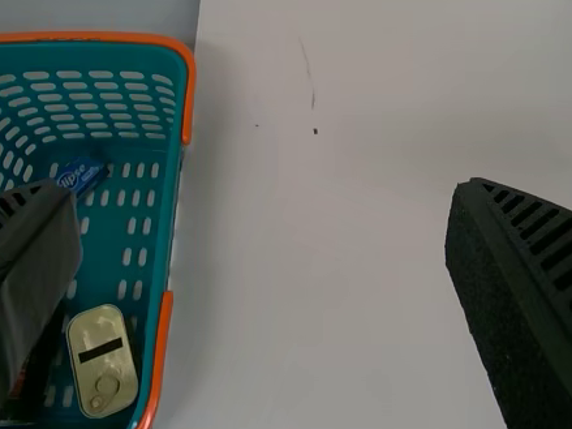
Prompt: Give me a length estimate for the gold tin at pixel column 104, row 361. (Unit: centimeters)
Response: 10.1 centimeters.

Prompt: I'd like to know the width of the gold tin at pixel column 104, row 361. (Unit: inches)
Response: 2.3 inches.

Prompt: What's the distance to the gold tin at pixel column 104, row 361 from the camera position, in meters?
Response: 0.487 meters.

